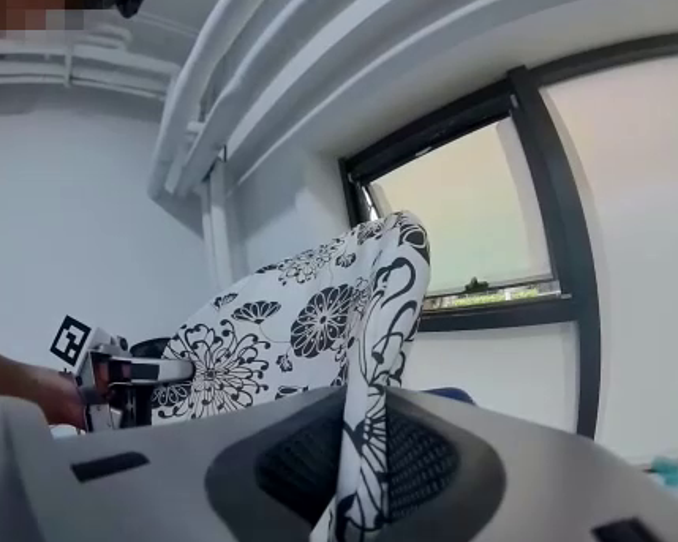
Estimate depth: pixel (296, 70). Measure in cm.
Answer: 78.3
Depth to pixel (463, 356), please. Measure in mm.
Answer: 891
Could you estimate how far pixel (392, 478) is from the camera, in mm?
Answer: 87
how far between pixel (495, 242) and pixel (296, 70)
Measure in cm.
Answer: 107.4
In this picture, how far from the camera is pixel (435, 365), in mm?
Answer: 985
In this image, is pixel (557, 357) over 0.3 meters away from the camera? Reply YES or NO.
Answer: YES
